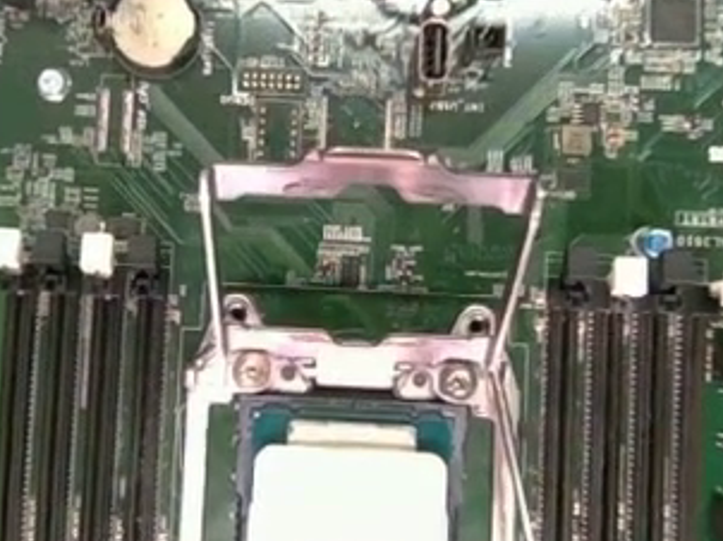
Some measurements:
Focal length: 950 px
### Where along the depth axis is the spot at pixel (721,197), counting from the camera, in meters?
0.23 meters

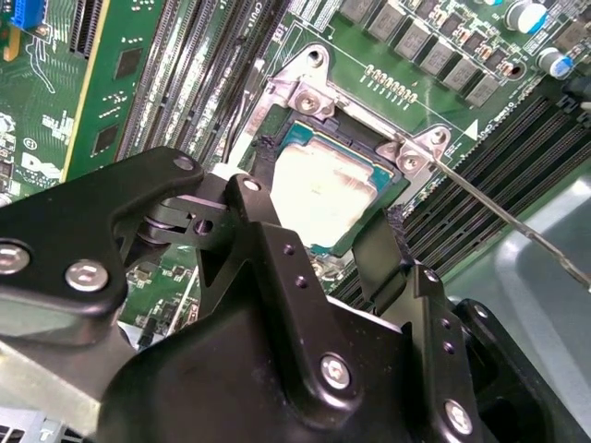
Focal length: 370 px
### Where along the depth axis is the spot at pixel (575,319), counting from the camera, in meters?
0.13 meters

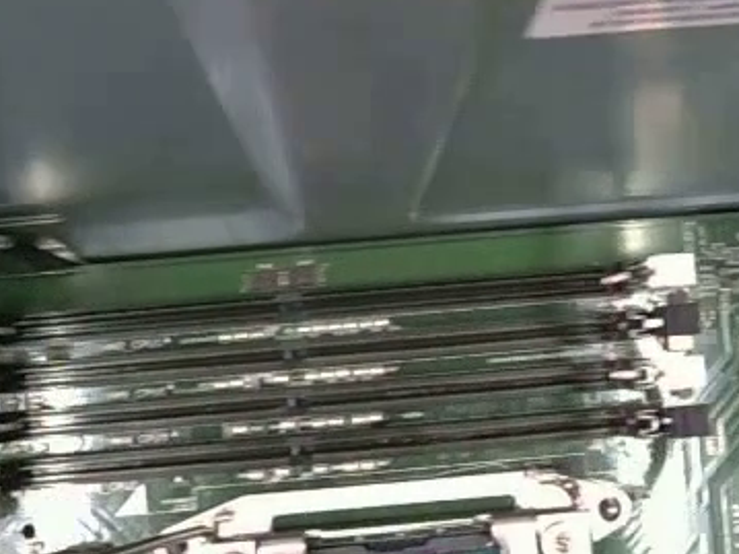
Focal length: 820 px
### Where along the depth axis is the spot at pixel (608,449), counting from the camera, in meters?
0.18 meters

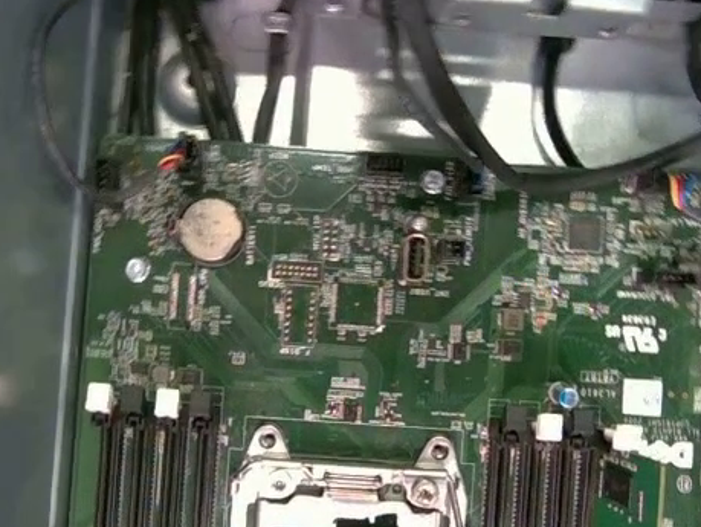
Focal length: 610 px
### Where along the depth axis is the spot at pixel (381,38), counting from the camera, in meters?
0.22 meters

